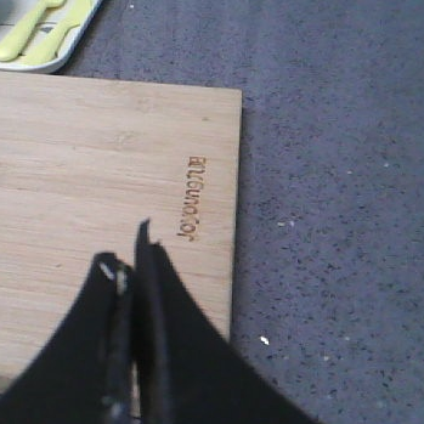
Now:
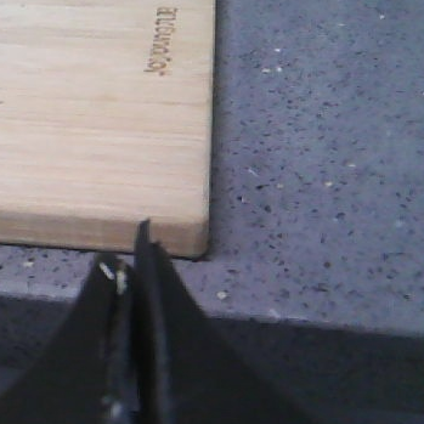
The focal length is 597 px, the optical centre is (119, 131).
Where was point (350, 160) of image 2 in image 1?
[346, 333]
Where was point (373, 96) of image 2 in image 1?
[371, 260]
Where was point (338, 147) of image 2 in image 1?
[337, 317]
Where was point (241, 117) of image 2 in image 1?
[257, 278]
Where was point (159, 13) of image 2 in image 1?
[190, 164]
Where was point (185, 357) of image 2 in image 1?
on the gripper
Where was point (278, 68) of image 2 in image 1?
[291, 222]
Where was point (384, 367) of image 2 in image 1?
out of view
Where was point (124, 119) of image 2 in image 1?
hidden
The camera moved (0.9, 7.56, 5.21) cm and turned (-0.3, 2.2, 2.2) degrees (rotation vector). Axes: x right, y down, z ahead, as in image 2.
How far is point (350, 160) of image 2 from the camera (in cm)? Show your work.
In image 1: (346, 333)
Lens distortion: small
Without the rotation = (346, 333) rotated by (0.3, -2.2, -2.2) degrees = (327, 318)
Parallax in y = 318 − 160 = 158 px
Pixels from centre = 318 − 131 = 187 px
Depth = (focal length × move down − pixels from centre × move ahead) ÷ parallax = (597 × 7.56 − 187 × 5.21) ÷ 158 = (4513.32 − 974.27) ÷ 158 = 3539.05 ÷ 158 = 22.4 cm
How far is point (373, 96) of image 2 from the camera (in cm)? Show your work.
In image 1: (371, 260)
Lens distortion: small
Without the rotation = (371, 260) rotated by (0.3, -2.2, -2.2) degrees = (349, 246)
Parallax in y = 246 − 96 = 150 px
Pixels from centre = 246 − 131 = 115 px
Depth = (focal length × move down − pixels from centre × move ahead) ÷ parallax = (597 × 7.56 − 115 × 5.21) ÷ 150 = (4513.32 − 599.15) ÷ 150 = 3914.17 ÷ 150 = 26.1 cm
